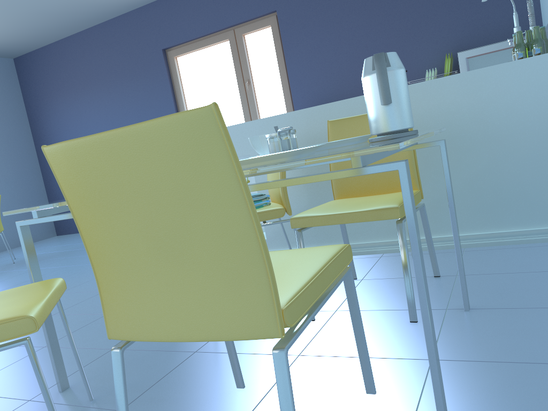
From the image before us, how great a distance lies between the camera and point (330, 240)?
2.55 meters

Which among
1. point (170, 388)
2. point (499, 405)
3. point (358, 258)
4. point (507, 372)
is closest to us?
point (499, 405)

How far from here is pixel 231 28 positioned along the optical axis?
5.04 m

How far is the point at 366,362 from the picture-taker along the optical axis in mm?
1119

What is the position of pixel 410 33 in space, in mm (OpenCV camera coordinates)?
(1218, -1533, 4229)

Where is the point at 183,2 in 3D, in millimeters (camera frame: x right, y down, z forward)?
(-982, -2212, 5168)

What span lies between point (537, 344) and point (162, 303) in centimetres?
99

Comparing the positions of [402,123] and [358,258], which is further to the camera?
[358,258]

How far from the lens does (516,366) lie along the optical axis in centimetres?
115

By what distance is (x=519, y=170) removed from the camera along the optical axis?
6.85 feet

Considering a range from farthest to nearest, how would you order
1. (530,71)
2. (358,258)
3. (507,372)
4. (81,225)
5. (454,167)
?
(358,258)
(454,167)
(530,71)
(507,372)
(81,225)

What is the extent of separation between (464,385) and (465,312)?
44 cm

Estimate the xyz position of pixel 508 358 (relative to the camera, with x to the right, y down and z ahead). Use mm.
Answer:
(588, 384, 1192)

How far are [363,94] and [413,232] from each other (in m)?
3.81

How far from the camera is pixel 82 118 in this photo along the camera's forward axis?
613 cm

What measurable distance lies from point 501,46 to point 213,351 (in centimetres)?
327

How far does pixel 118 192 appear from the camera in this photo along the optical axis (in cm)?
75

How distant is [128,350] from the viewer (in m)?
1.75

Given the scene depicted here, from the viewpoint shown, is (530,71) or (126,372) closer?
(126,372)

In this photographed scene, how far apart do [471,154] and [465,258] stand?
47cm

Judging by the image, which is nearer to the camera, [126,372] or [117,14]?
[126,372]

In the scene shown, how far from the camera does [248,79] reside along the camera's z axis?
5.04 meters

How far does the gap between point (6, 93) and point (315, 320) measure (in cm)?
625
